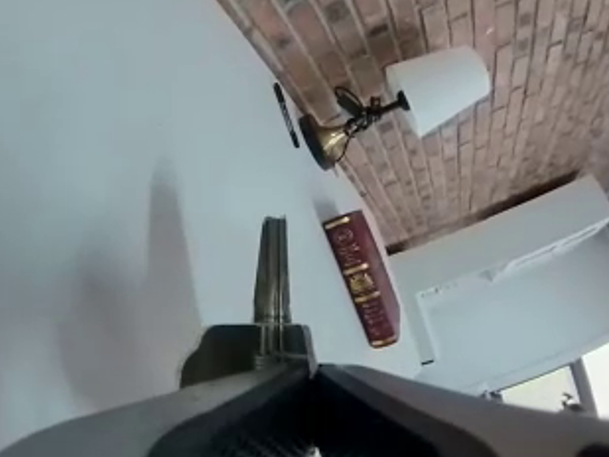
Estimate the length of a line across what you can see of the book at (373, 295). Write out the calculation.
True span ≈ 21.9 cm
Opposite edges: (343, 213), (391, 343)
Span in pixels = √((391 - 343)² + (343 - 213)²) = 139 px
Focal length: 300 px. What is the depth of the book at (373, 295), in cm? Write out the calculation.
Depth = focal length · true span / span in pixels = 300 · 21.9 / 139 = 47.3 cm
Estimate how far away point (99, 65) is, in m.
0.16
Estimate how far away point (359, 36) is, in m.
0.53
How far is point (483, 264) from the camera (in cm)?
134.8
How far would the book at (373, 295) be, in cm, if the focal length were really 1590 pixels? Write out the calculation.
Depth = focal length · true span / span in pixels = 1590 · 21.9 / 139 = 250.5 cm
